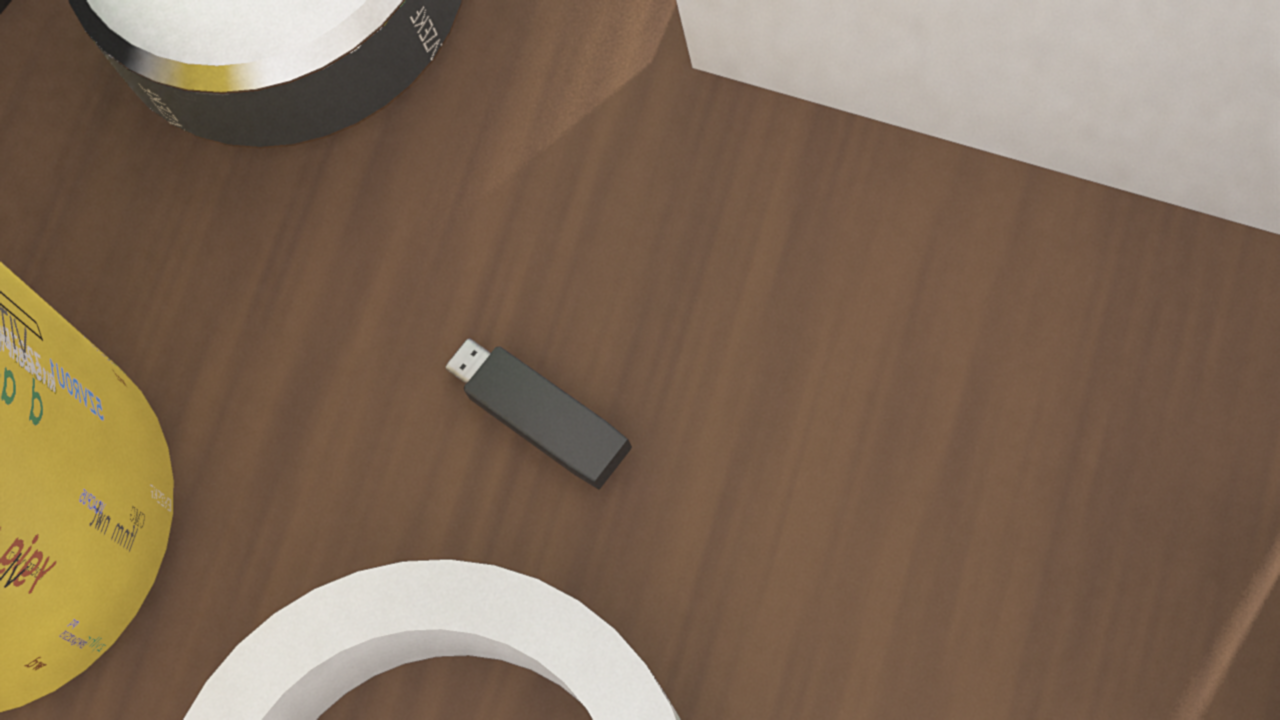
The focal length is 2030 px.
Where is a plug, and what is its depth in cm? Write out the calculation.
Pixel: (540, 412)
Opposite edges: (518, 434), (554, 384)
Apparent span = √((554 − 518)² + (434 − 384)²) = 62 px
Real span ≈ 1.3 cm
Distance from the camera = focal length × real span / apparent span = 2030 × 1.3 / 62 = 42.6 cm
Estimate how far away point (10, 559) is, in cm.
36.0
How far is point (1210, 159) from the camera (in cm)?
39.4
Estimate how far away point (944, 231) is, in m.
0.42
